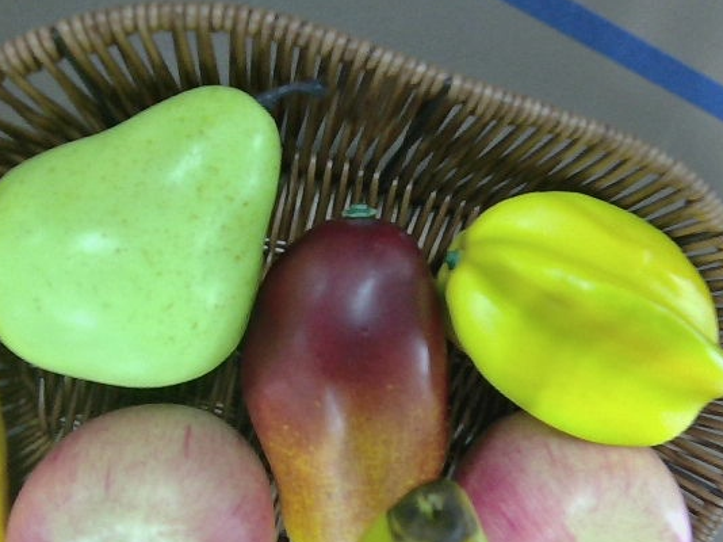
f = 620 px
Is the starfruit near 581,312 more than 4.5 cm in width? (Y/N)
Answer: Y
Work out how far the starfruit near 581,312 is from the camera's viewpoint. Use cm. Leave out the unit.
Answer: 18.0
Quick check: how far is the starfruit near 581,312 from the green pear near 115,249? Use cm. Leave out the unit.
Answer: 12.7
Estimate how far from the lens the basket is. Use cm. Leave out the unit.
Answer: 19.7
